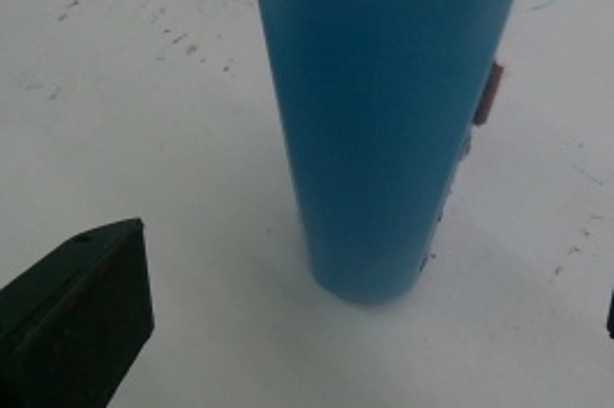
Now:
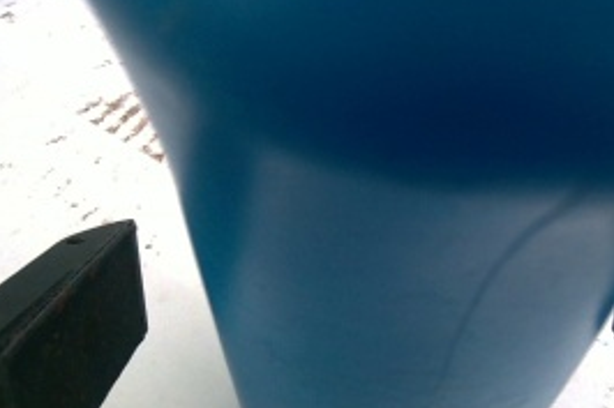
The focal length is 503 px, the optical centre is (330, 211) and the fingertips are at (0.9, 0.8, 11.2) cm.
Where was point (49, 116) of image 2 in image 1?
out of view
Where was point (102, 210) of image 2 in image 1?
[190, 37]
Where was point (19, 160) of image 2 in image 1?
out of view
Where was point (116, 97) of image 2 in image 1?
out of view
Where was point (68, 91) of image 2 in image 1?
out of view
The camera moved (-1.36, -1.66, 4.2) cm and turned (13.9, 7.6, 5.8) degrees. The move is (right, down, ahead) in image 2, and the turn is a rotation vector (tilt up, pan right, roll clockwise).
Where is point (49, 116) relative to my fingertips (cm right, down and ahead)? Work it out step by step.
Match in image 1: out of view, so can't triangulate
Depth by eye ≈ 25.0 cm
Right of the camera ≈ -14.1 cm
Down from the camera ≈ -4.8 cm
From the fingertips = (right, down, depth) - fingertips = (-14.1, -4.8, 25.0) - (0.9, 0.8, 11.2) = (-15.0, -5.6, 13.8) cm
Is that point where the fingertips would close? no
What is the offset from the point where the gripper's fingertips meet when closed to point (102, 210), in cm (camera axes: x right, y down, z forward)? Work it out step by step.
Match in image 1: (190, 37)
Lens distortion: small
With the camera's turn undone = (190, 37) rotated by (-13.9, -7.6, -5.8) degrees = (113, 178)
Shift in y = 178 - 210 = -32 px
Pixels from centre = 178 - 211 = -33 px
Depth = (focal length × move down - pixels from centre × move ahead) / shift = (503 × (-1.66) - (-33) × 4.2) / (-32) = (-834.98 - (-138.6)) / (-32) = -696.38 / (-32) = 21.8 cm
Right of the camera = (x - centre x) × depth / focal length = (102 - 330) × 21.8 / 503 = -9.9 cm
Down from the camera = (y - centre y) × depth / focal length = (210 - 211) × 21.8 / 503 = 0.0 cm
From the fingertips = (right, down, depth) - fingertips = (-9.9, 0.0, 21.8) - (0.9, 0.8, 11.2) = (-10.8, -0.8, 10.6) cm
Is that point where the fingertips would close? no
